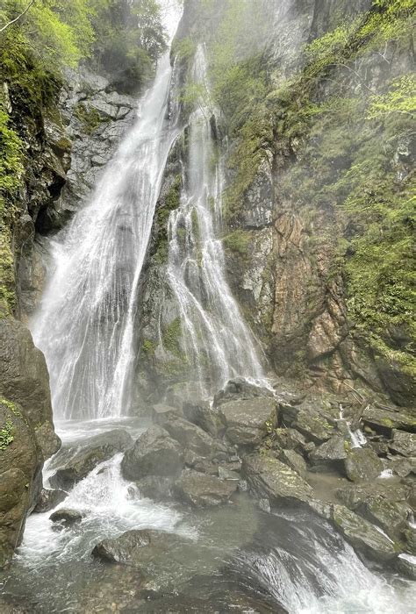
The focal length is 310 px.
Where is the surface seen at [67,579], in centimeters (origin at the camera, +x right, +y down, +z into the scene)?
(-234, 453, 515)

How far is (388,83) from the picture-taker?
12.8 m

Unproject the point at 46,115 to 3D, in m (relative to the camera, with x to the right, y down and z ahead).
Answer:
(-7.13, -8.45, 13.64)

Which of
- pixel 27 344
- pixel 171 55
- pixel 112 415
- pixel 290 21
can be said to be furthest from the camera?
pixel 171 55

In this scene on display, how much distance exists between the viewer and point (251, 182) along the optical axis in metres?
15.8

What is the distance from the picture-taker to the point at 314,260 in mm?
12852

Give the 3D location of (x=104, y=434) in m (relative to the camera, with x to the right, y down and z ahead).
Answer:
(-3.25, 3.99, 9.69)

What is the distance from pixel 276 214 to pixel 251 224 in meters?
1.30

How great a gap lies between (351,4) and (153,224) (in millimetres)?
14530

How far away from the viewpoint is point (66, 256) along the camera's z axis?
57.2 feet

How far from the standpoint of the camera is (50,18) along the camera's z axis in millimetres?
13172

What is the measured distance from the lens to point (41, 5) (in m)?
12.7

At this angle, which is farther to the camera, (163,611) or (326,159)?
(326,159)

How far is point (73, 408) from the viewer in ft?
41.1

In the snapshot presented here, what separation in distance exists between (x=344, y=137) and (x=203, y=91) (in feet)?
43.3

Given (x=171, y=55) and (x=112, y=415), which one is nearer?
(x=112, y=415)

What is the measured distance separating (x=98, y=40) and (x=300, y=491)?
39.5 metres

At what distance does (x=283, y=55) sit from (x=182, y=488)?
76.8ft

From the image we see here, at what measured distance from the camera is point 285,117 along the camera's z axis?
16.2 metres

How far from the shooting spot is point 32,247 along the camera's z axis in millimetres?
15094

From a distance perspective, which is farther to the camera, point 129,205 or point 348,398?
point 129,205

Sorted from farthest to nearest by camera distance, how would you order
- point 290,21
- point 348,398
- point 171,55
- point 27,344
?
point 171,55, point 290,21, point 348,398, point 27,344

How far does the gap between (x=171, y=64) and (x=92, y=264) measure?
1060 inches
